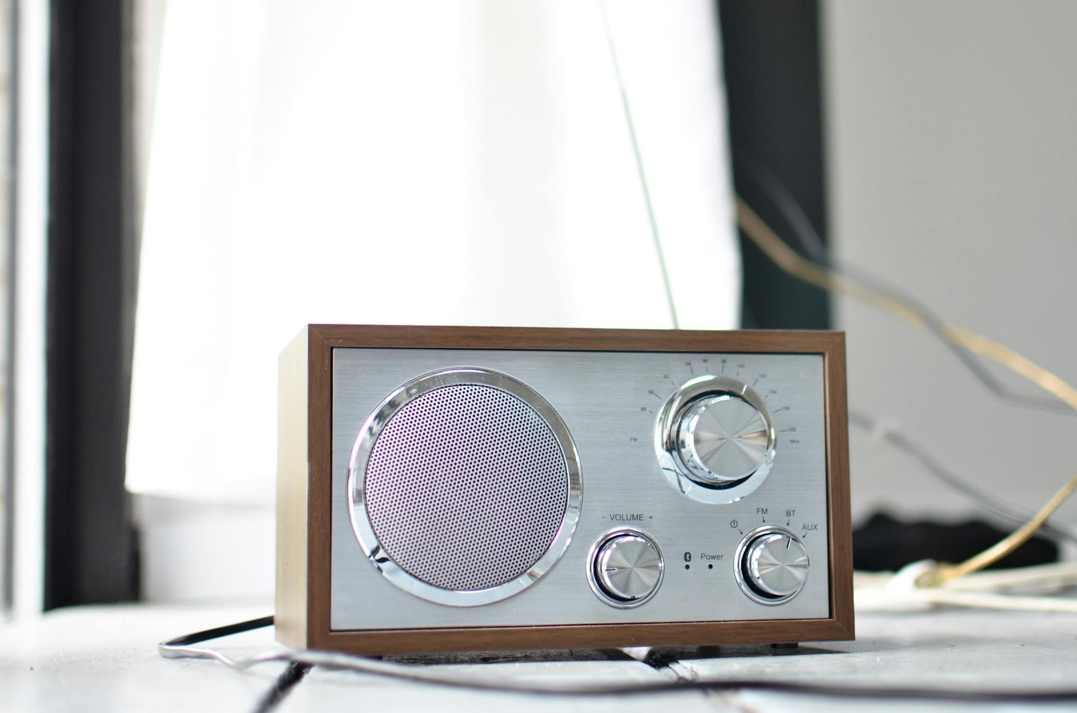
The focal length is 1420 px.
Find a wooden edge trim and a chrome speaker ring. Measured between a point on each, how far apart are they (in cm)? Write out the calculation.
Wooden edge trim: at (587, 636), depth ≈ 58.2 cm
Chrome speaker ring: at (368, 447), depth ≈ 57.3 cm
Offset in the image plane ≈ 11.8 cm
Depth offset = 58.2 − 57.3 = 0.9 cm
Total distance = √(offset in the image plane² + depth offset²) = √(11.8² + 0.9²) = 11.8 cm
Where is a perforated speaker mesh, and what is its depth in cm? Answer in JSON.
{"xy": [466, 487], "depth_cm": 57.6}
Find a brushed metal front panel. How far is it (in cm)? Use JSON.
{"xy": [610, 486], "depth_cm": 59.6}
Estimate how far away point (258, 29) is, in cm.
78.4
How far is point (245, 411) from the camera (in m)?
0.769
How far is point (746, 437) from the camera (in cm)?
60.0
